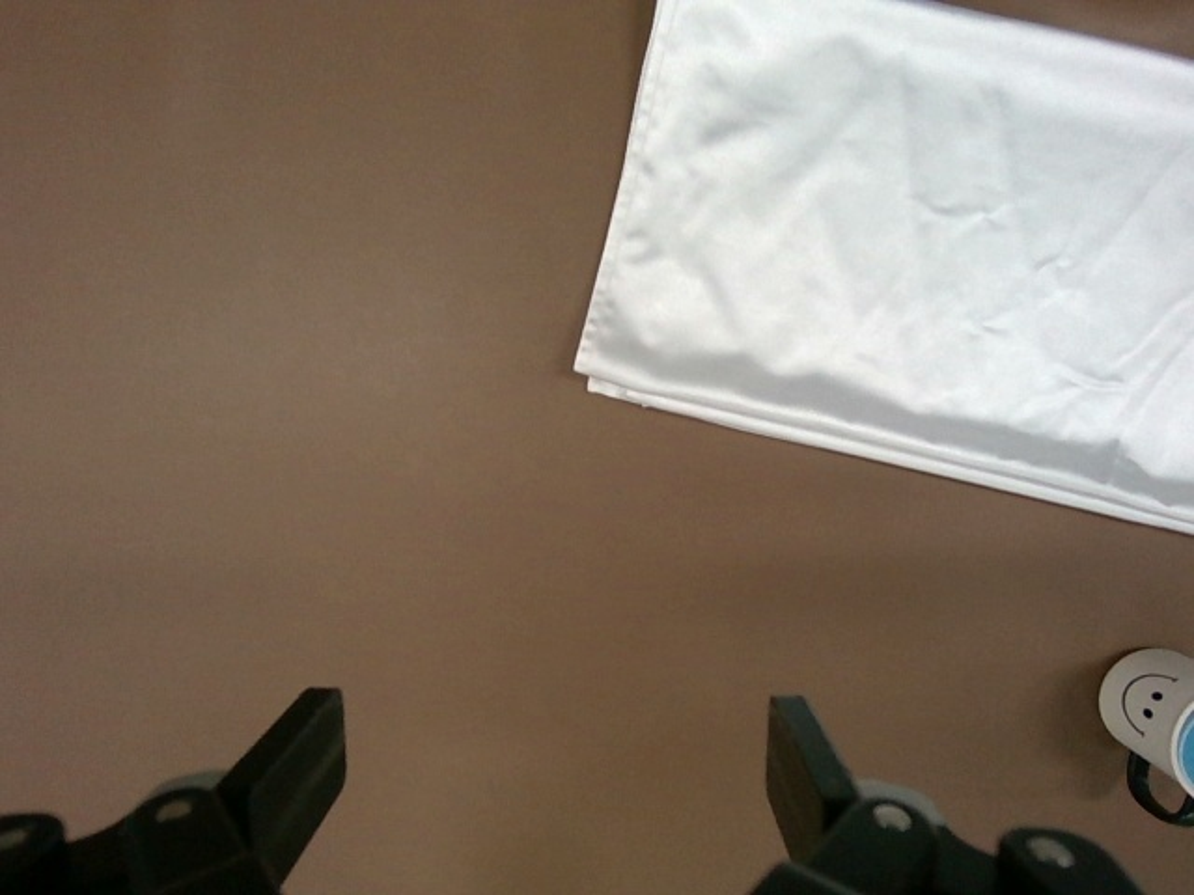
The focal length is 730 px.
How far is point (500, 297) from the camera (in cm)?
57.1
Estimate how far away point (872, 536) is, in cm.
58.5
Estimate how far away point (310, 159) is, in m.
0.563
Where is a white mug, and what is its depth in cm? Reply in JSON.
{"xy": [1146, 694], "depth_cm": 54.8}
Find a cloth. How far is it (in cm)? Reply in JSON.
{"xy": [902, 241], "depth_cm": 56.6}
